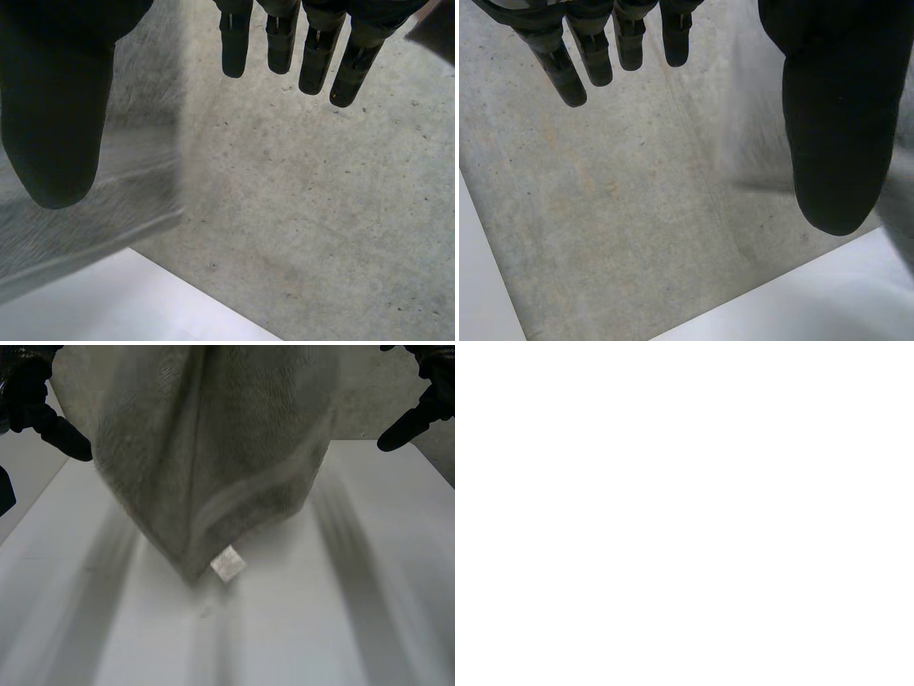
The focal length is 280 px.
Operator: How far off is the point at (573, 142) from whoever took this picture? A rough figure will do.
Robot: 722 mm
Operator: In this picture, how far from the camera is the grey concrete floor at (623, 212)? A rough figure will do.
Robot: 735 mm
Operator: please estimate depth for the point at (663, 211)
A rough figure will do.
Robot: 753 mm
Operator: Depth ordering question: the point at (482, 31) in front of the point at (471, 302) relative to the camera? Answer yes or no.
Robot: no
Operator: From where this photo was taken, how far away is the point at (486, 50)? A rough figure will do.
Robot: 697 mm
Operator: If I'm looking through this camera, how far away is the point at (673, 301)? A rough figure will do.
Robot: 746 mm
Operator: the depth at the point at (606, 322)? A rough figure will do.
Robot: 715 mm
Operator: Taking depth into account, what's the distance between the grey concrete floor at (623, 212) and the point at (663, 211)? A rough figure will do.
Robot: 107 mm
